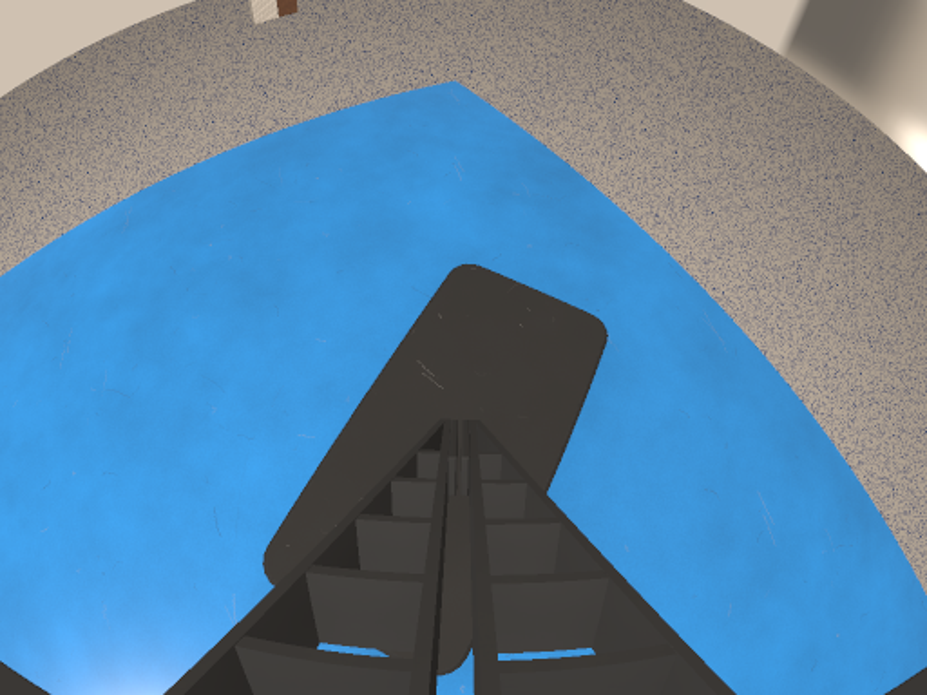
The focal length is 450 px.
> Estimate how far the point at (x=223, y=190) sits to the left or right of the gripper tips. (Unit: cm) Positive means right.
-14
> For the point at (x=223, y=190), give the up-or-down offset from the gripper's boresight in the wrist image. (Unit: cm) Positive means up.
10
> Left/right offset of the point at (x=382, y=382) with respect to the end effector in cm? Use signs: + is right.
-3
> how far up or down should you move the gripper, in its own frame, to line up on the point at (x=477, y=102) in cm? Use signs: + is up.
18
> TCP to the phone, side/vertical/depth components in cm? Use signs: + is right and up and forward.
[0, 1, 3]
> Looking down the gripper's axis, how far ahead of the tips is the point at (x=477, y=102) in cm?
18
